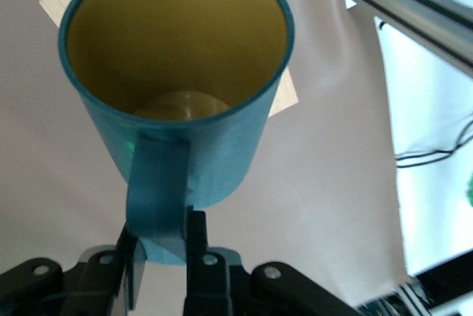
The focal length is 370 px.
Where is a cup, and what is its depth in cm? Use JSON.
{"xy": [177, 40], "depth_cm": 19.1}
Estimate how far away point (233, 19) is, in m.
0.172
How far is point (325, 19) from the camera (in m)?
0.514
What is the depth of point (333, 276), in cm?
105.1
